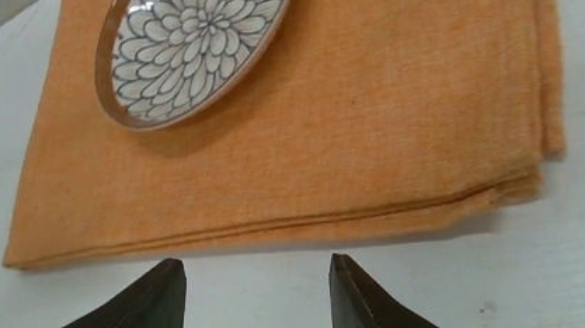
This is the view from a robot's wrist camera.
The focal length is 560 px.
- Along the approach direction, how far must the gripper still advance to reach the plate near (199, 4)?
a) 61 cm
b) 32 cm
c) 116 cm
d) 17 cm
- b)
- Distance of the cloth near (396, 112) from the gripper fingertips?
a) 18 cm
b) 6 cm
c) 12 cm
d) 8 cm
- a)
